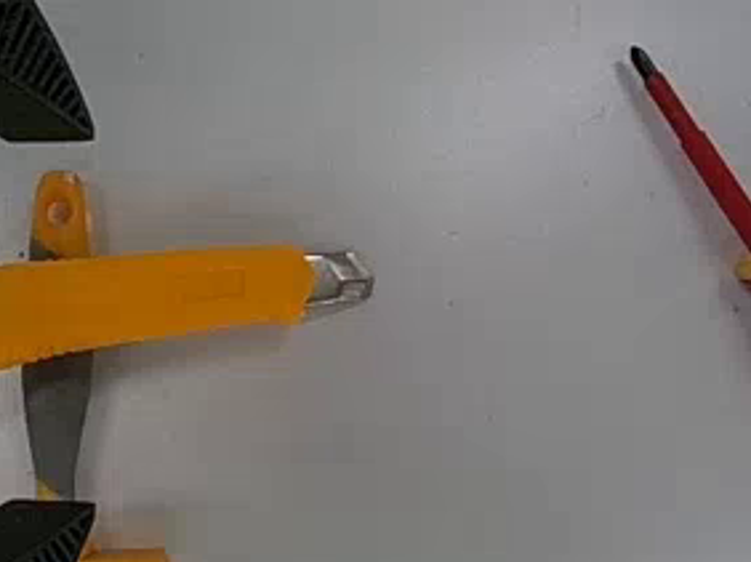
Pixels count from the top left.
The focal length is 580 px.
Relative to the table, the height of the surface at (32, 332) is 4.0 centimetres.
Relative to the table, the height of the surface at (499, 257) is 0.0 centimetres.
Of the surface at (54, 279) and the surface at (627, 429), the surface at (54, 279) is higher.
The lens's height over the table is 22.5 centimetres.
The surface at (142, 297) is 3.5 centimetres above the table.
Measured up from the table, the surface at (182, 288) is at 3.2 centimetres.
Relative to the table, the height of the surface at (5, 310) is 4.2 centimetres.
